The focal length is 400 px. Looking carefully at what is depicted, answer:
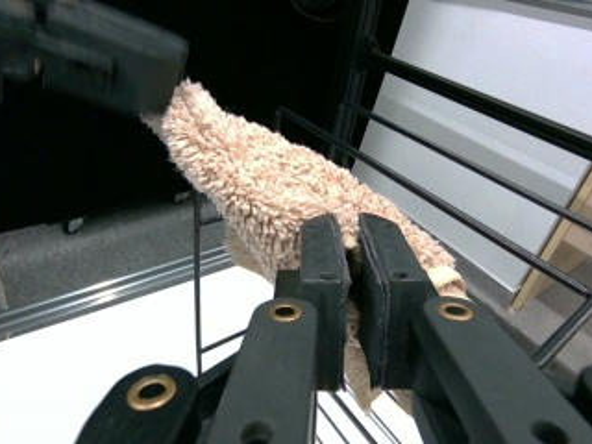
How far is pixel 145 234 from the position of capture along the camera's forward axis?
155.3 cm

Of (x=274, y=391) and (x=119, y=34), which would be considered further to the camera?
(x=119, y=34)

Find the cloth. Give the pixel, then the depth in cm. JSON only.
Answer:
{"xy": [263, 174], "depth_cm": 13.3}

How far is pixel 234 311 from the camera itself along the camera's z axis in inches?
17.68

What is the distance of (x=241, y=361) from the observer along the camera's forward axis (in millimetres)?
58

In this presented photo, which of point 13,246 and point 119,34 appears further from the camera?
point 13,246

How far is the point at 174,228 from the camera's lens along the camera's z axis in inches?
63.14

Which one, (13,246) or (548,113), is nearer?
(548,113)

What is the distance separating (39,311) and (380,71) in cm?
128.0

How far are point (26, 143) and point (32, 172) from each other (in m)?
0.10

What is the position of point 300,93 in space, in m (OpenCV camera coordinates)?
(0.019, -0.480, 1.500)

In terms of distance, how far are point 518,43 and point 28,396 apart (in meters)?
1.35

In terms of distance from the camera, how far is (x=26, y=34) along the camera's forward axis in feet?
0.41

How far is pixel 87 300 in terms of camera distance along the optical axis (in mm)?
1262

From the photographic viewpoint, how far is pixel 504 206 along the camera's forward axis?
4.247 feet

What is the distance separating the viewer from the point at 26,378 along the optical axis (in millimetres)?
358

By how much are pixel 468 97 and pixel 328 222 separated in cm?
104.6

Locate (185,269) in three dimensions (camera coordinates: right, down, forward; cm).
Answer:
(-38.5, 16.6, 142.3)
